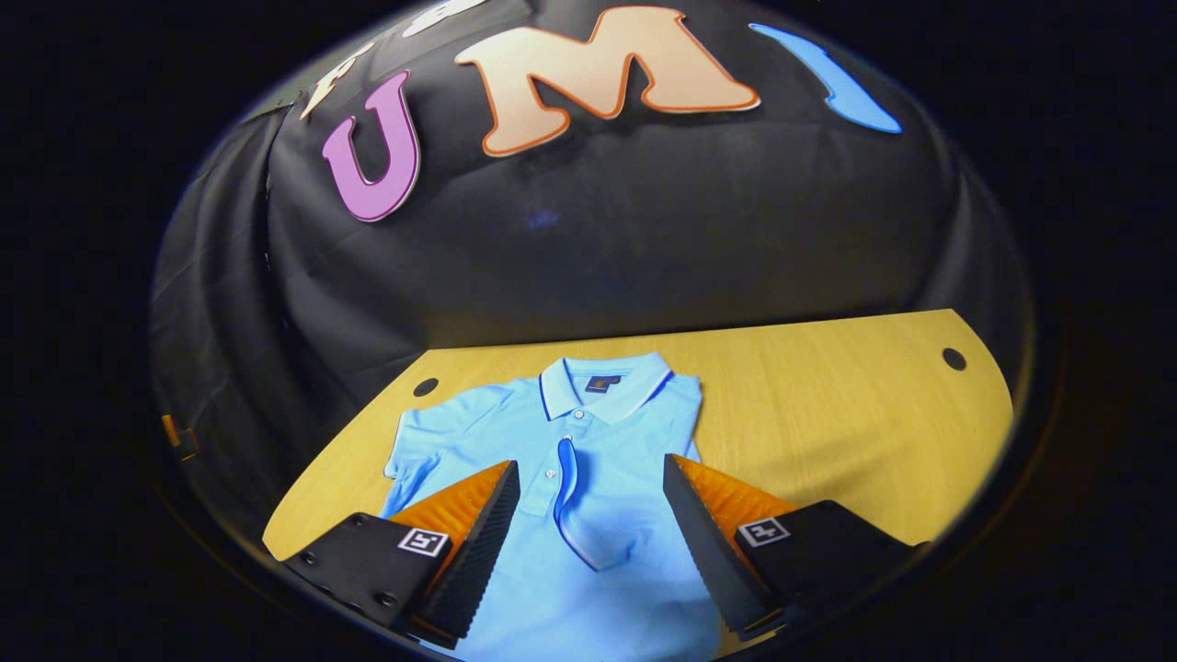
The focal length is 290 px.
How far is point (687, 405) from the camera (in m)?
0.27
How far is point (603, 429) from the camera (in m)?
0.29
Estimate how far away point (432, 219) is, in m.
0.36
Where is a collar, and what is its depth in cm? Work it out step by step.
Location: (647, 370)
Edges: (540, 393), (659, 386)
Span in pixels = √((659 − 540)² + (393 − 386)²) = 119 px
Actual span ≈ 14.9 cm
Depth = focal length × actual span ÷ span in pixels = 290 × 14.9 ÷ 119 = 36.3 cm
